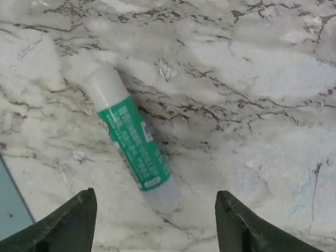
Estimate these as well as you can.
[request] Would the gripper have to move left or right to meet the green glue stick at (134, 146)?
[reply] Left.
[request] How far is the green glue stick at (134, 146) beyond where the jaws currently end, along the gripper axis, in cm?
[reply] 3.3 centimeters.
